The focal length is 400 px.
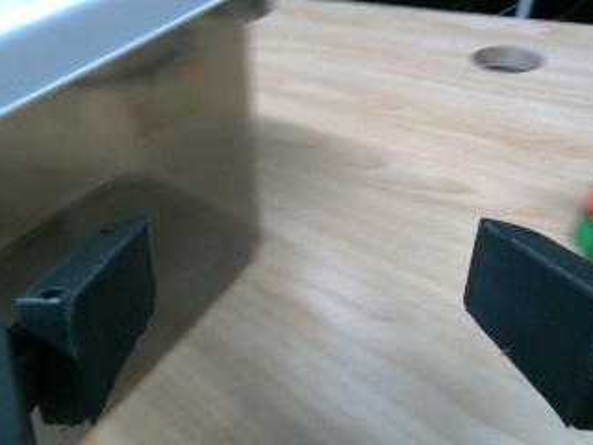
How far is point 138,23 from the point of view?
100mm

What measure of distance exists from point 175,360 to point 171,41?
0.119 m

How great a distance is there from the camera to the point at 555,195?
213mm

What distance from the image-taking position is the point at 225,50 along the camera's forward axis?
133mm

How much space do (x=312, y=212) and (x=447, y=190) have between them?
0.074m

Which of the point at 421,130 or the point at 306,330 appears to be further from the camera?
the point at 421,130

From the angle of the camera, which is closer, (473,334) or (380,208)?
(473,334)

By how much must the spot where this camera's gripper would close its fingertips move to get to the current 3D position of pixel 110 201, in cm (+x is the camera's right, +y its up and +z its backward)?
(-5.8, 1.5, -0.5)

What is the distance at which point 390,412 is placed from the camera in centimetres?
14.2

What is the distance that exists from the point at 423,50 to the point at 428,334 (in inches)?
10.56

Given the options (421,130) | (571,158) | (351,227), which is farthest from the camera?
(421,130)

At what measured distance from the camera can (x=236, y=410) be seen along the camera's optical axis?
146 mm

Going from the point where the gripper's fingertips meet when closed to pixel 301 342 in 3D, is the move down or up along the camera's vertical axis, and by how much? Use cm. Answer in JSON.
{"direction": "down", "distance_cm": 4.0}

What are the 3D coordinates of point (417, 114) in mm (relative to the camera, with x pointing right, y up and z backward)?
(81, 73, -277)

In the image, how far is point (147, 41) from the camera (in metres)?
0.105

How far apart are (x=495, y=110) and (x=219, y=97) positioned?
0.208 metres

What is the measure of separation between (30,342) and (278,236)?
149 millimetres

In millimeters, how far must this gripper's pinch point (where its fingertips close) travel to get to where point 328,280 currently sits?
75

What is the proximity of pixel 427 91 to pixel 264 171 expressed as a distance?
140mm

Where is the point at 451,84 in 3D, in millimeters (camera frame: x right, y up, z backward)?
(113, 101, -301)

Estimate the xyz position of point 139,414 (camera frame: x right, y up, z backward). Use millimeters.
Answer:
(-59, -72, -146)

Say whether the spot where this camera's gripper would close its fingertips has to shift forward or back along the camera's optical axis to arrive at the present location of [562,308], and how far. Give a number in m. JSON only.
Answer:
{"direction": "back", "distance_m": 0.040}

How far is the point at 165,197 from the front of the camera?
13.7 cm

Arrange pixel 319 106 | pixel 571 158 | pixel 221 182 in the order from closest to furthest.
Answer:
1. pixel 221 182
2. pixel 571 158
3. pixel 319 106

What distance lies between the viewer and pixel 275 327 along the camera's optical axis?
0.169 metres

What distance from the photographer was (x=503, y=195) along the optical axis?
0.215 m

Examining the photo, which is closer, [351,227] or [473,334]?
[473,334]
